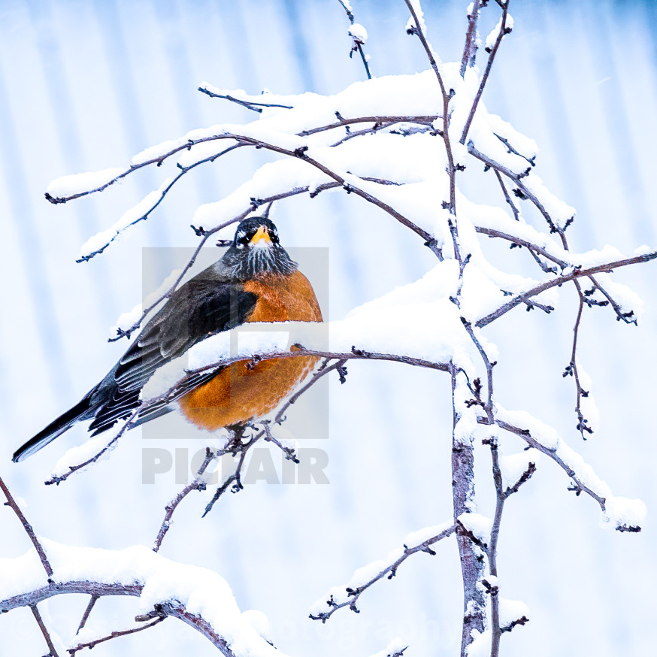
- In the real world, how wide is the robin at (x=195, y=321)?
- Best guess: 0.098 metres.
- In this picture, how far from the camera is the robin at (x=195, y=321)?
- Approximately 0.685 metres.
